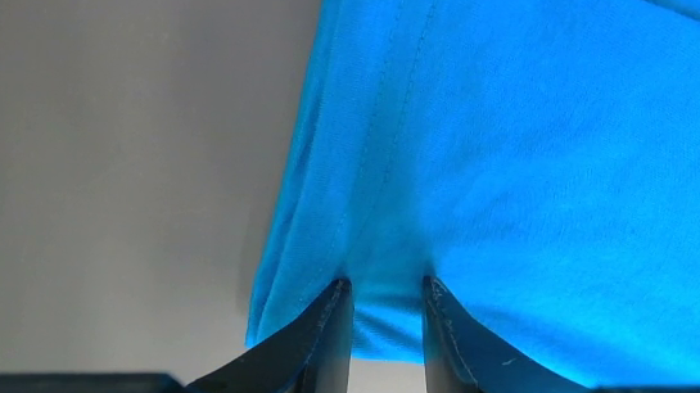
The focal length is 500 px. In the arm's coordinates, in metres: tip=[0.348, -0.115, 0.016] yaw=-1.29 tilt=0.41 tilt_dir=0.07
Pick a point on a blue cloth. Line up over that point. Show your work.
Blue cloth: pixel (542, 118)
Spot straight below the gripper: (384, 285)
Offset right in the picture ≈ 0.042 m
Offset up in the picture ≈ 0.050 m
Picture right, in the arm's axes = (cos(yaw), sin(yaw)) = (cos(-1.29), sin(-1.29)) = (0.277, -0.961)
Picture up, in the arm's axes = (-sin(yaw), cos(yaw)) = (0.961, 0.277)
Move = offset right × picture right + offset up × picture up = 0.042 × (0.277, -0.961) + 0.050 × (0.961, 0.277) = (0.060, -0.027) m
Target = tip + move = (0.348, -0.115) + (0.060, -0.027) = (0.408, -0.142) m
Length of the move = √(0.060² + (-0.027)²) = 0.066 m
Lined up before the move (within 0.02 m)? 0.066 ≥ 0.02, so no
